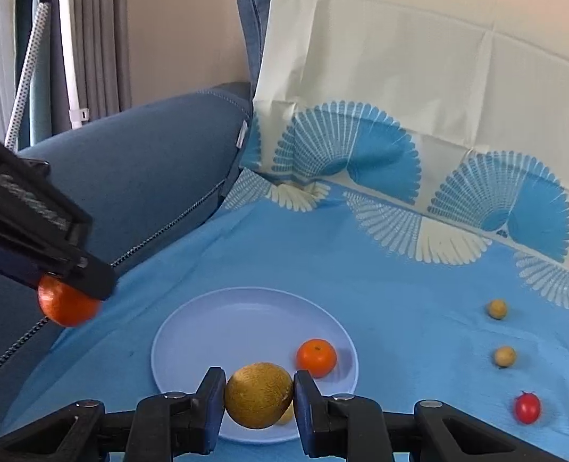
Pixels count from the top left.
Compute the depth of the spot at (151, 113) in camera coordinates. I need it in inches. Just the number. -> 22.6
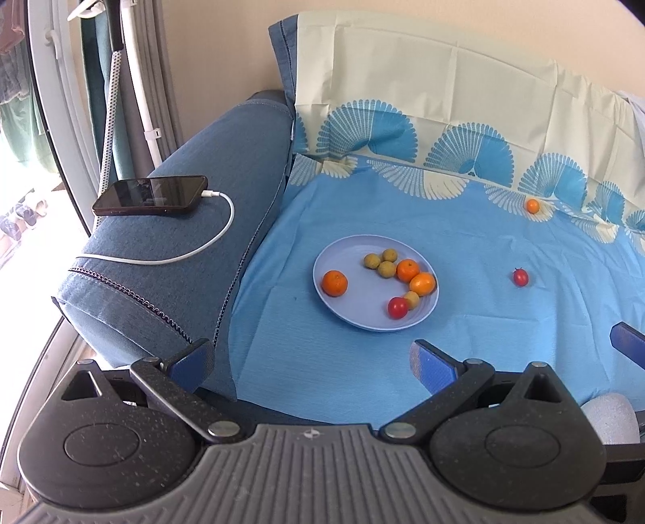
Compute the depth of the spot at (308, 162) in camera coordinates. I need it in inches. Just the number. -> 27.4
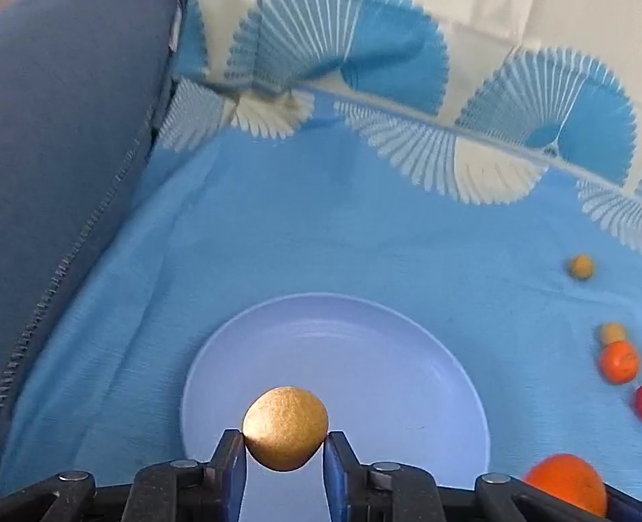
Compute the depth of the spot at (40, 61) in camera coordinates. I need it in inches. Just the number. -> 12.2
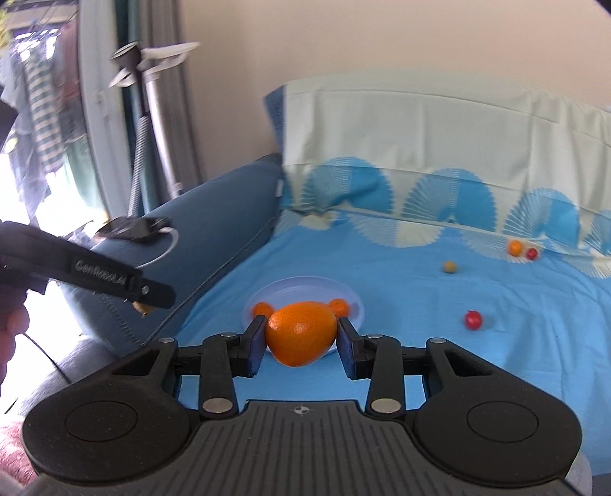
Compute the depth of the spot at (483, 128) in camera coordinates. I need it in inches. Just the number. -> 22.5
